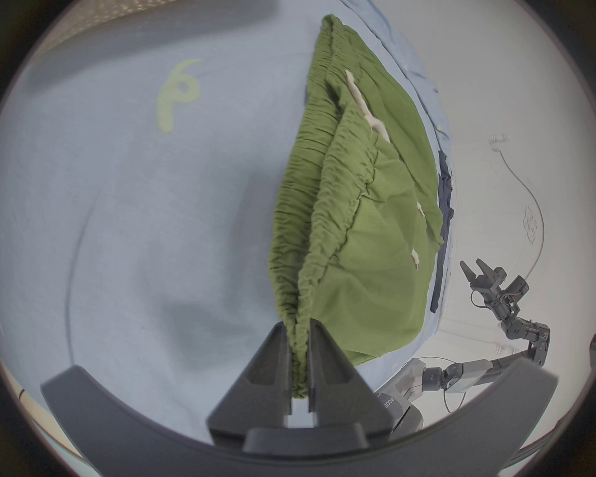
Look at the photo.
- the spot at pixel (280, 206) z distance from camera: 88 mm
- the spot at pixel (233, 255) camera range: 79 mm
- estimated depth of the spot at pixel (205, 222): 71 mm
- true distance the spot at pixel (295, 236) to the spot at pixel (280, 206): 19 mm
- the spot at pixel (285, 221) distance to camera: 88 mm
